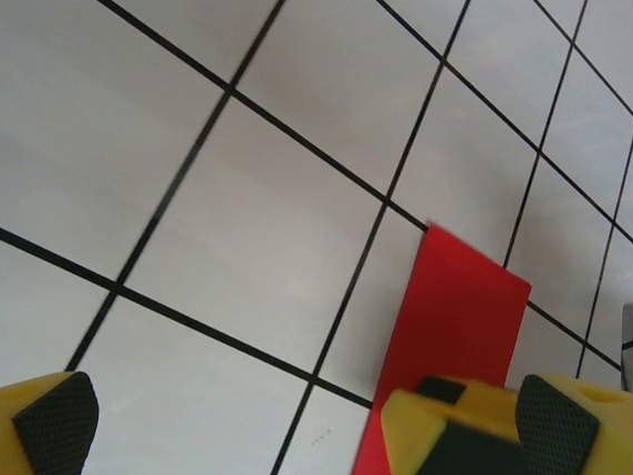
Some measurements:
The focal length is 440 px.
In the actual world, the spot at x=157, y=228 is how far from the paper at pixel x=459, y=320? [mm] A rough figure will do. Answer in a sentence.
A straight line from the spot at x=157, y=228 to the paper at pixel x=459, y=320 would be 178 millimetres long.

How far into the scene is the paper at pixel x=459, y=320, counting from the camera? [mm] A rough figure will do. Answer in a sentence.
The paper at pixel x=459, y=320 has a depth from the camera of 259 millimetres.

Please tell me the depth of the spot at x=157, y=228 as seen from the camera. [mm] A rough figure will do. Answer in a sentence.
The distance from the camera to the spot at x=157, y=228 comes out to 179 millimetres.

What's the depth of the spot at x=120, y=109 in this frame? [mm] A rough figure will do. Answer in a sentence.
The range from the camera to the spot at x=120, y=109 is 174 millimetres.

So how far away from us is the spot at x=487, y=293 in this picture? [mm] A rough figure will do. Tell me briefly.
The camera depth at the spot at x=487, y=293 is 272 millimetres.

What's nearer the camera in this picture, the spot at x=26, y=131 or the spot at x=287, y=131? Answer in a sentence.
Weighing the spot at x=26, y=131 against the spot at x=287, y=131 for camera distance, the nearer is the spot at x=26, y=131.

